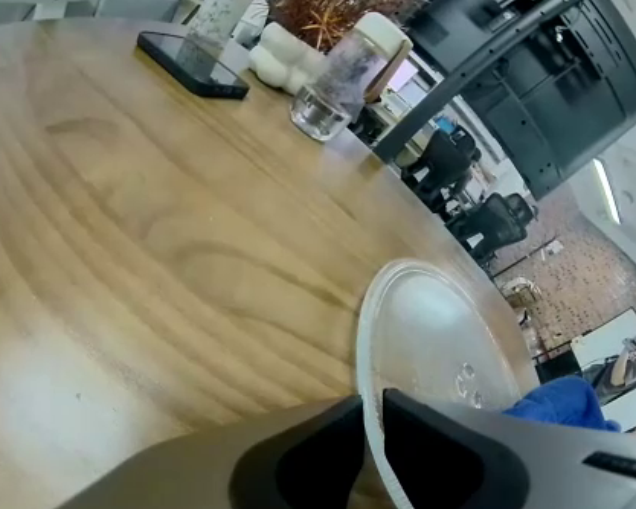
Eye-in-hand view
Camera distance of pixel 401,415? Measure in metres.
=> 0.07 m
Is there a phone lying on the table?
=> Yes, there is
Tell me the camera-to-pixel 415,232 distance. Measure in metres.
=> 0.31 m
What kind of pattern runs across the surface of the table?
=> Wood grain
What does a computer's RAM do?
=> It temporarily holds the data and programs the computer is currently using so they can be accessed quickly.
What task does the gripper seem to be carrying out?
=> It seems to be gripping the rim of a clear, round plastic lid or plate at the table's edge.
